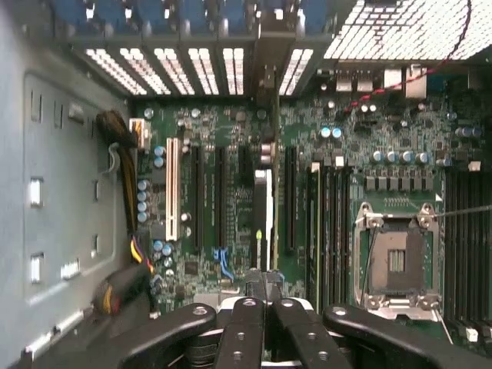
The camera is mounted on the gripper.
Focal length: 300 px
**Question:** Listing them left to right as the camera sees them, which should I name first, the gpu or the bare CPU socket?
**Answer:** the gpu

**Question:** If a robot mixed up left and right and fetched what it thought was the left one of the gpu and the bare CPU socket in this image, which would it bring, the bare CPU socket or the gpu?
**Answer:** the bare CPU socket

